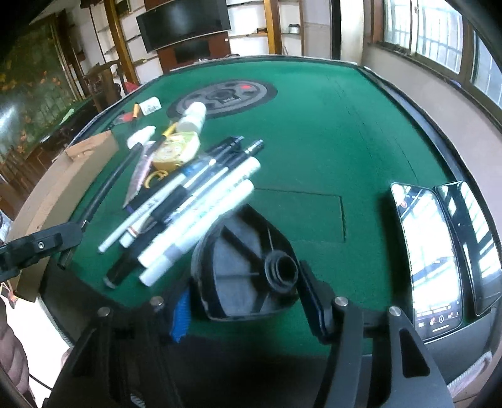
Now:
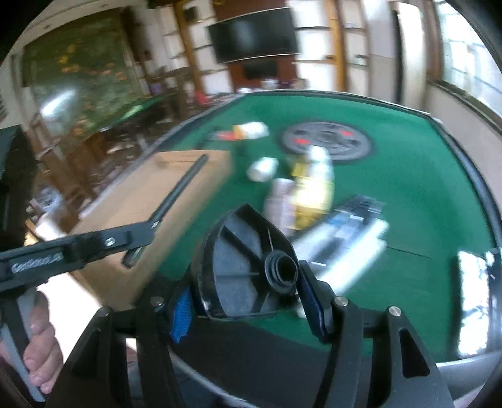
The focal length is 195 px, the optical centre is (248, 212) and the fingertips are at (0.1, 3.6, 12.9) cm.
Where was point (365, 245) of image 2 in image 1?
[224, 189]
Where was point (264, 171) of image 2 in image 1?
[139, 139]
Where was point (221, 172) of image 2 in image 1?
[101, 153]
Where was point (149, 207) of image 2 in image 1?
[54, 202]
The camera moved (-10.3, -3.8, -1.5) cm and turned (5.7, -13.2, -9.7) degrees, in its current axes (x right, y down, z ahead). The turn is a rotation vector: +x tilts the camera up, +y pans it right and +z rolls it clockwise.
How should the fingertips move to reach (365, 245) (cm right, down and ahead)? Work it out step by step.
Match in image 1: (224, 189)
Lens distortion: too large to triangulate
Depth ~ 18.6 cm
Right of the camera ~ 12.9 cm
Down from the camera ~ 3.6 cm
Offset = (right, down, depth) - fingertips = (12.9, 3.6, 18.6) - (0.1, 3.6, 12.9) = (12.8, 0.0, 5.7) cm
Between the fingers? no
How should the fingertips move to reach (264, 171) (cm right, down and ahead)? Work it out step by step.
Match in image 1: (139, 139)
Lens distortion: too large to triangulate
Depth ~ 28.4 cm
Right of the camera = (x - centre x) * depth / focal length = (264 - 248) * 28.4 / 195 = 2.3 cm
Down from the camera = (y - centre y) * depth / focal length = (171 - 212) * 28.4 / 195 = -6.0 cm
Offset = (right, down, depth) - fingertips = (2.3, -6.0, 28.4) - (0.1, 3.6, 12.9) = (2.2, -9.6, 15.5) cm
Between the fingers? no
